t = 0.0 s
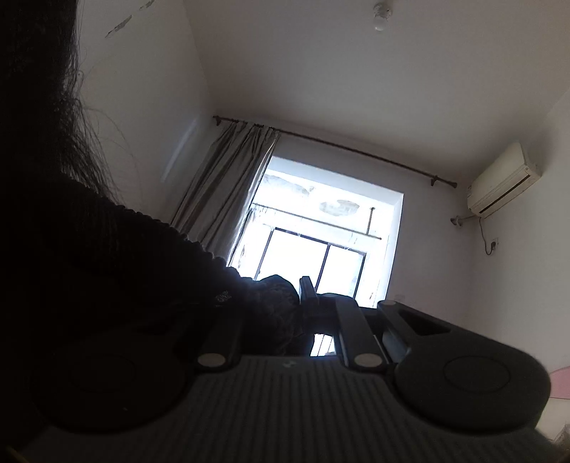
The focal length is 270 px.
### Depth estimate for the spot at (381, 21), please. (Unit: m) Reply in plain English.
Depth: 1.13 m.

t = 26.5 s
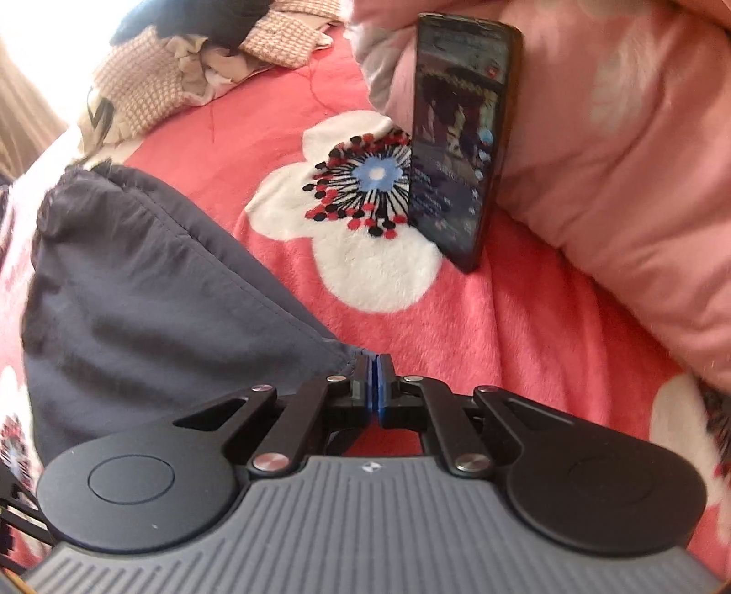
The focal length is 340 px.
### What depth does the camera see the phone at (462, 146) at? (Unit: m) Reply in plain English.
I'd say 0.17 m.

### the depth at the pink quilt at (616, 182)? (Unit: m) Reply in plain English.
The depth is 0.13 m.

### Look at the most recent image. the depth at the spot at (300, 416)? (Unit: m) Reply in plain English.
The spot at (300, 416) sits about 0.07 m away.

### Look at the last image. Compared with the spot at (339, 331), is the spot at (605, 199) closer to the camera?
Yes

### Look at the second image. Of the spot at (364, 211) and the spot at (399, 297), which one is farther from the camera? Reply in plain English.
The spot at (364, 211) is the farther one.

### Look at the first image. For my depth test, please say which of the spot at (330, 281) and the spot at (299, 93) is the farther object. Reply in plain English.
That would be the spot at (330, 281).

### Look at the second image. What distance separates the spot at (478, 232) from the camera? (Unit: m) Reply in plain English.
Roughly 0.19 m.

